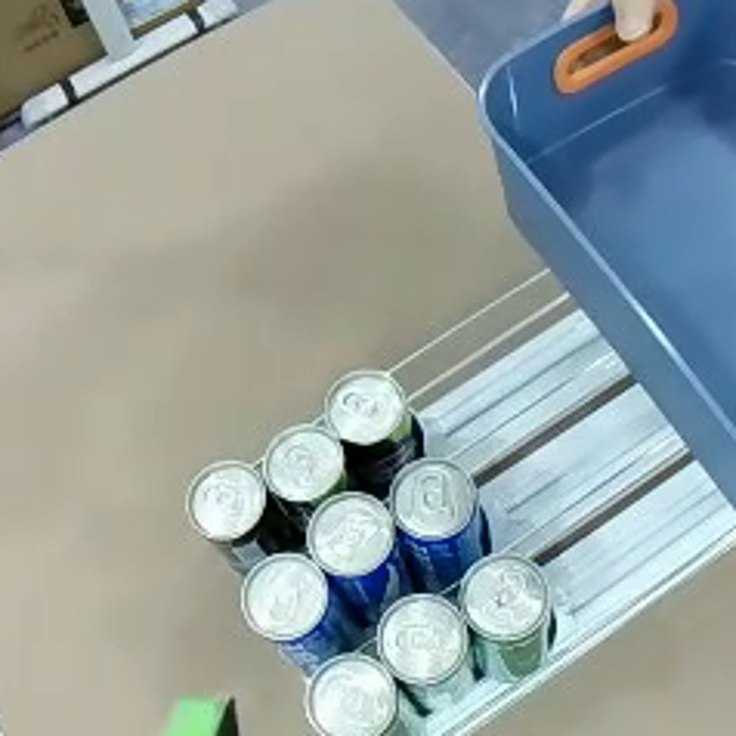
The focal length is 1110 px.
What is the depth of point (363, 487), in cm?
73.4
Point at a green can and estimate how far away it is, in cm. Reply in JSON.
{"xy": [508, 598], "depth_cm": 62.6}
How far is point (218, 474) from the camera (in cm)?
68.0
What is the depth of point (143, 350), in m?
0.86
